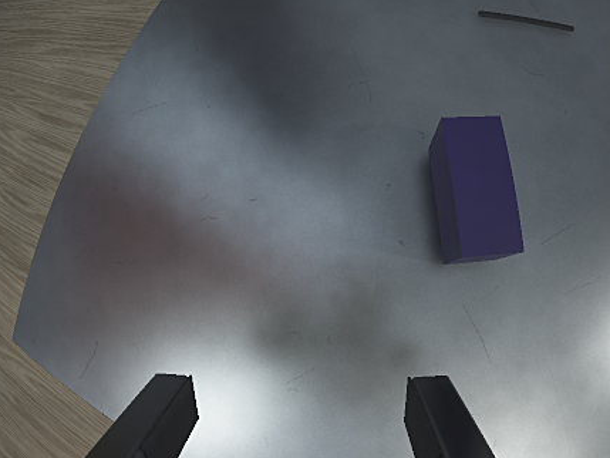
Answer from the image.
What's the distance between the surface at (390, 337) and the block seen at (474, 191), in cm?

6.7 cm

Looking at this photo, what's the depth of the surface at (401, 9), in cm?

17.4 cm

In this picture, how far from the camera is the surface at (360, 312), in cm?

15.3 cm

